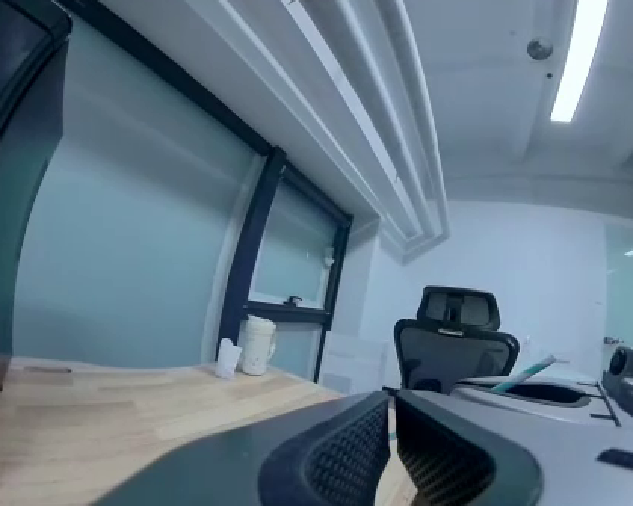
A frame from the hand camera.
(1) How much distance separates the camera from point (547, 135), in meters? No need to be exact. Leave out the unit.
Solution: 1.7
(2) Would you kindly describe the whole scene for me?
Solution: This is an indoor room that looks like an office, with a light wooden desk beside frosted, dark-framed windows and a white cup near the glass. A black office chair stands further back in front of a white wall, with pipes or ducts and a bright light overhead. Dark gripper fingers with textured pads reach into the view from the bottom.
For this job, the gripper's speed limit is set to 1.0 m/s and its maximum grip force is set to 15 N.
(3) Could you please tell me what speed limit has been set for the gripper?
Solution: 1.0 m/s
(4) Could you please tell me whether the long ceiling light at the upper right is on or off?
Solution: The long ceiling light is on.
(5) Distance from the point located at (526, 372) to the cup located at (256, 345), in meters? No need to be exact. Leave out the unit.
Solution: 0.7
(6) Compute the depth of the cup located at (256, 345) in camera coordinates. (in meters) No need to be exact. Leave out the unit.
Solution: 0.7
(7) Of the point located at (526, 372) and point (266, 225), which sits deeper in the scene?
Solution: point (266, 225)
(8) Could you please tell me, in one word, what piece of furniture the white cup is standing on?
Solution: Desk
